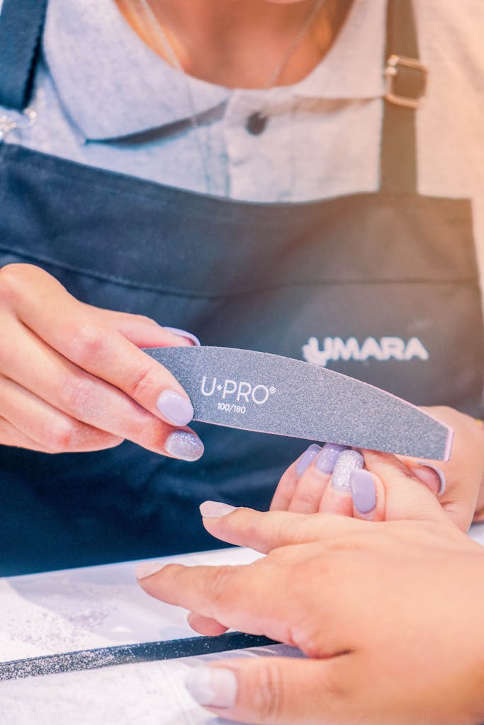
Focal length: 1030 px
the curved nail file at pixel (301, 401) range from camera ... 46cm
the metal buckle at pixel (392, 78) breadth ... 3cm
the curved nail file at pixel (301, 401) physical width ... 3cm
